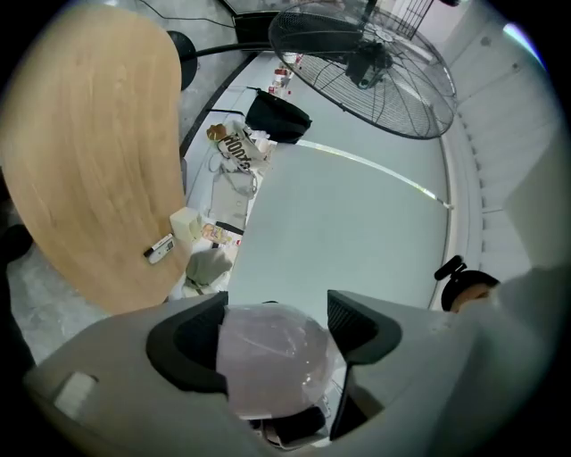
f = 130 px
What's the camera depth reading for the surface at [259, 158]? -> The range from the camera to the surface at [259, 158] is 33.0 inches.
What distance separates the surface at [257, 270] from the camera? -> Relative to the camera, the surface at [257, 270] sits at a depth of 35.2 inches.
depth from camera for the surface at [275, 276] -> Relative to the camera, the surface at [275, 276] sits at a depth of 34.9 inches.
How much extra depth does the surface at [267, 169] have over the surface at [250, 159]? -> The camera's distance to the surface at [267, 169] is greater than its distance to the surface at [250, 159] by 6.4 inches.
